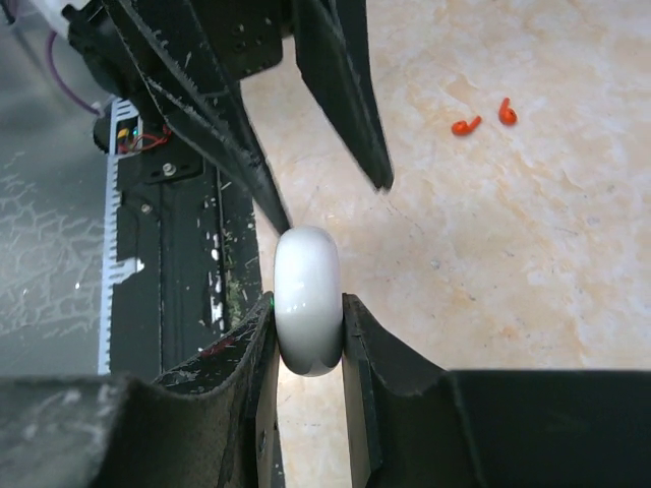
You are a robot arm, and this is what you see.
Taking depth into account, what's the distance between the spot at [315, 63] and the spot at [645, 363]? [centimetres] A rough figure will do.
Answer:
34 centimetres.
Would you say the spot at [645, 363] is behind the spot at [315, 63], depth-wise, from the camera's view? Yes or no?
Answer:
Yes.
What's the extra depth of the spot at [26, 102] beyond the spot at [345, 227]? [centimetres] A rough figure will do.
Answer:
13 centimetres.
